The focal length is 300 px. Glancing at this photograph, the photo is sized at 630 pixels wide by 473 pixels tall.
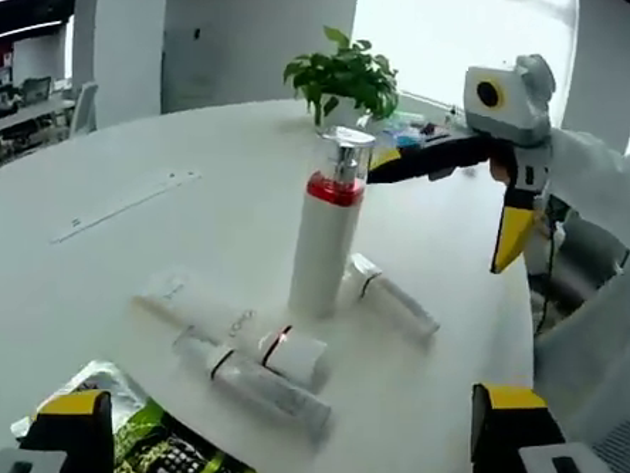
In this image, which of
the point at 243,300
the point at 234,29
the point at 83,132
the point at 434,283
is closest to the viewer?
the point at 243,300

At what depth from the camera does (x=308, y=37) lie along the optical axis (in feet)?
7.278

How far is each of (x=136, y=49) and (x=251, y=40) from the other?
110.1cm

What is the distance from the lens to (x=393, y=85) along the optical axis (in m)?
0.866

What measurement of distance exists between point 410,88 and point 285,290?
7.727 ft

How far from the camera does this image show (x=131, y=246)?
31.0 centimetres

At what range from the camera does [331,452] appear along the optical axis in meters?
0.165

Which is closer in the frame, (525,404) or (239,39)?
(525,404)

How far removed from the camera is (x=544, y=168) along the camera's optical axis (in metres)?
0.185

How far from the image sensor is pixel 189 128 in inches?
31.07

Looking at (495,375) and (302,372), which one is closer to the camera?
(302,372)

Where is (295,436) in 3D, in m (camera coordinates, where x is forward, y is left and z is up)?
(0.172, 0.011, -0.136)

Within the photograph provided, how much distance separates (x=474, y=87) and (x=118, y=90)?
9.546ft

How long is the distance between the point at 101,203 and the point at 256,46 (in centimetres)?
273.1

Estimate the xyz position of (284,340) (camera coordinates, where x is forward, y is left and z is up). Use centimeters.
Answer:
(20.8, 2.2, -7.5)

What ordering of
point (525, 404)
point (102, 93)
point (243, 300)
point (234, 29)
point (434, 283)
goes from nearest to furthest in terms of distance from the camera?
point (525, 404), point (243, 300), point (434, 283), point (102, 93), point (234, 29)

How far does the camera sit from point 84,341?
0.191 metres

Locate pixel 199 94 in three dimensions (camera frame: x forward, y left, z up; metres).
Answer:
(2.933, 1.261, 1.614)

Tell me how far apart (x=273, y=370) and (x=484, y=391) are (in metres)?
0.147

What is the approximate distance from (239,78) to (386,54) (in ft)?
4.805

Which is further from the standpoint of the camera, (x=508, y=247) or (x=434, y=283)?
(x=434, y=283)

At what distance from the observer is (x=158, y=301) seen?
0.251m

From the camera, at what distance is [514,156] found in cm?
20.2
